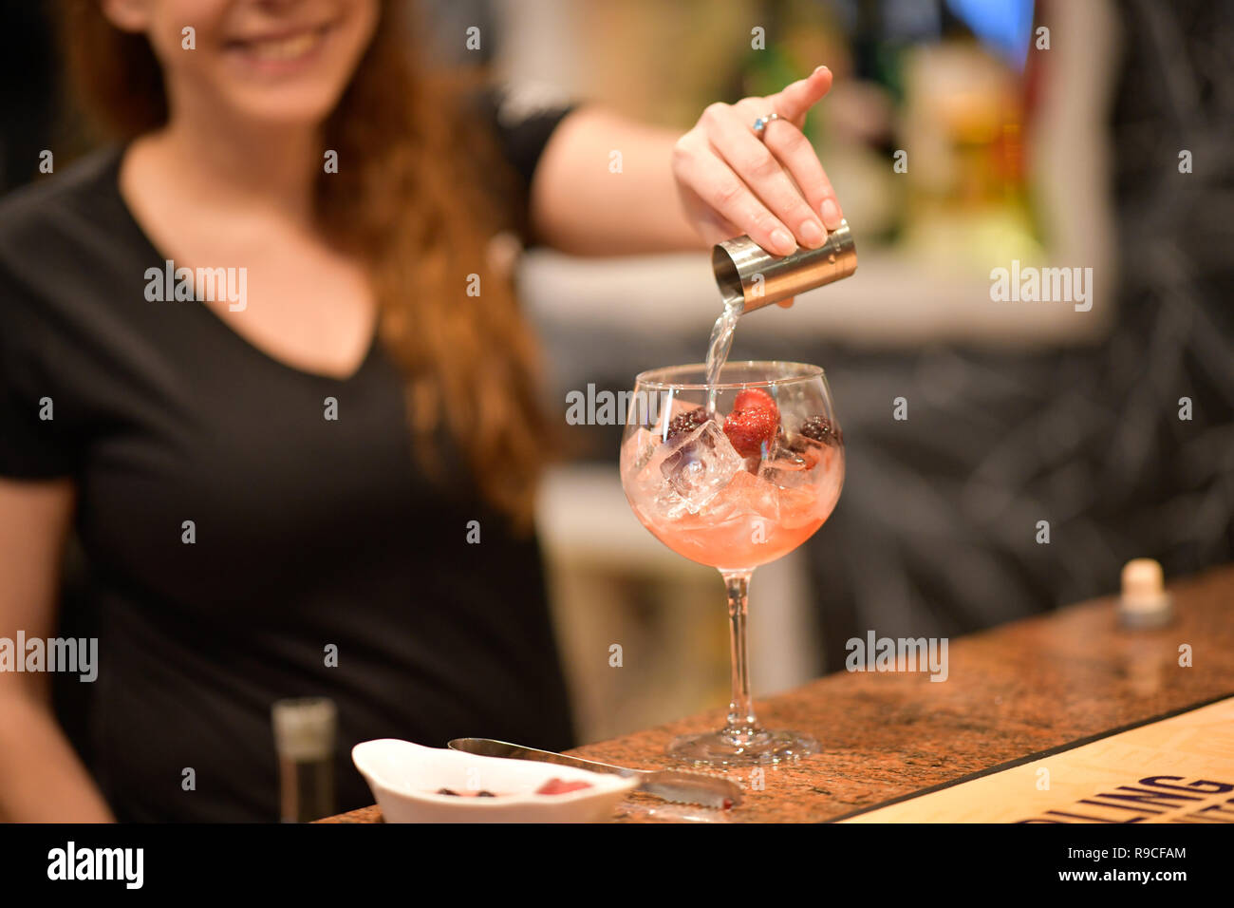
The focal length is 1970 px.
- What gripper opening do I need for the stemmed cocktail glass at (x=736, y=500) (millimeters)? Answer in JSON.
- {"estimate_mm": 104}
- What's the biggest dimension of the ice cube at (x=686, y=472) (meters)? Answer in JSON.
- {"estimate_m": 0.054}
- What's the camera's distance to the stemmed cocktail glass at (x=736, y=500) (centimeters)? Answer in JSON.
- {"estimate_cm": 97.7}
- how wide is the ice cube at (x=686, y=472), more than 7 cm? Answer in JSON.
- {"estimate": false}
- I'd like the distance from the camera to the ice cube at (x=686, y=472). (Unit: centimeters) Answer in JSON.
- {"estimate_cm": 98.2}
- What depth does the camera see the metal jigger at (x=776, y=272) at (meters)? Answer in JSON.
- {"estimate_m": 1.025}
